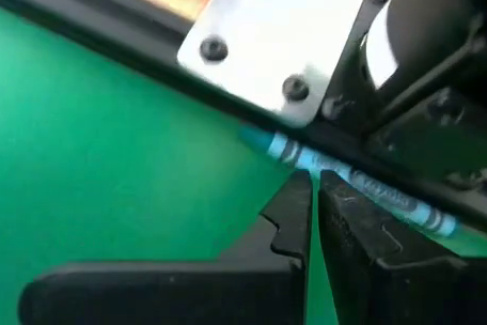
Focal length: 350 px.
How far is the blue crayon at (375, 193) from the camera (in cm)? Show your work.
Physical size ≈ 8.5 cm
Edges: (243, 127), (453, 232)
Apparent size = √((453 - 243)² + (232 - 127)²) = 235 px
Distance = focal length · physical size / apparent size = 350 · 8.5 / 235 = 12.7 cm
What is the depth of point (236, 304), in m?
0.037
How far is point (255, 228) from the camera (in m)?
0.069
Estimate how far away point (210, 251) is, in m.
0.114
